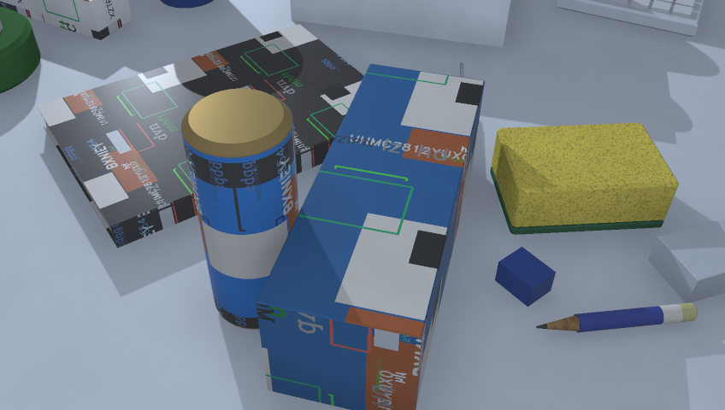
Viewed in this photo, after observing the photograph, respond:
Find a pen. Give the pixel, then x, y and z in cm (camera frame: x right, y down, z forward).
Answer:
(625,318), at (15.0, 6.5, 41.3)

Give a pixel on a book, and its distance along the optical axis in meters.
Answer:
(150, 110), 0.543 meters

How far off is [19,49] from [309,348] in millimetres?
396

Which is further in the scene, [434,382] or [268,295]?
[434,382]

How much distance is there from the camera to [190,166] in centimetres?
34.7

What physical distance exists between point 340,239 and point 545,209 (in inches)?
6.27

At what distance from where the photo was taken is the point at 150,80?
1.879ft

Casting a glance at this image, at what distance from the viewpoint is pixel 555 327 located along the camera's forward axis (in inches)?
16.22

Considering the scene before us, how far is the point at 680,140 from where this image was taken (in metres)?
0.554

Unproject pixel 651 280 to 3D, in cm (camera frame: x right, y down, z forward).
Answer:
(17.9, 4.7, 44.8)

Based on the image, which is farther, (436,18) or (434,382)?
(436,18)

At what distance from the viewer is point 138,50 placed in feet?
2.106

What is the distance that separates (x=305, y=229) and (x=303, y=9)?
362mm

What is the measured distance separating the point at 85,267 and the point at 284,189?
0.171m

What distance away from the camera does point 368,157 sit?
0.417 m

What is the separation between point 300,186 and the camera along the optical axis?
0.509m

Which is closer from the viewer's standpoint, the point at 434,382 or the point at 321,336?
the point at 321,336

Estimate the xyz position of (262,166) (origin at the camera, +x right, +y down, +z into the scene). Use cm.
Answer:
(-4.7, -1.8, 33.5)

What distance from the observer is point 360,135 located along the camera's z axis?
0.432 metres
